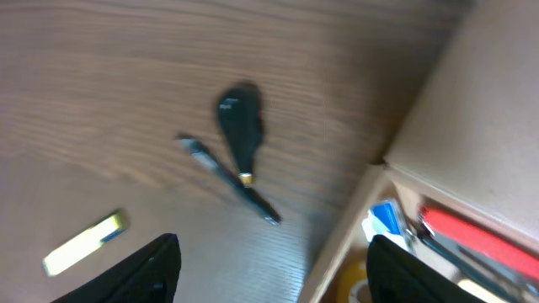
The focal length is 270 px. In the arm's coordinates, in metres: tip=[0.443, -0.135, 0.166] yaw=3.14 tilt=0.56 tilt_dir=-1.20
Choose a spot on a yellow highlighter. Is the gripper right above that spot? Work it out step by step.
Yellow highlighter: pixel (73, 251)
Spot straight below the gripper: (310, 197)
Error right in the picture ≈ -0.271 m
Error up in the picture ≈ -0.069 m
Picture right, in the arm's axes = (cos(yaw), sin(yaw)) = (cos(3.14), sin(3.14)) = (-1.000, 0.002)
Picture up, in the arm's axes = (-sin(yaw), cos(yaw)) = (-0.002, -1.000)
Move = error right × picture right + error up × picture up = -0.271 × (-1.000, 0.002) + (-0.069) × (-0.002, -1.000) = (0.271, 0.068) m
Goal = tip + move = (0.443, -0.135) + (0.271, 0.068) = (0.714, -0.067) m
Length of the move = √(0.271² + 0.068²) = 0.279 m
Lined up (within 0.02 m)? 0.279 ≥ 0.02, so no
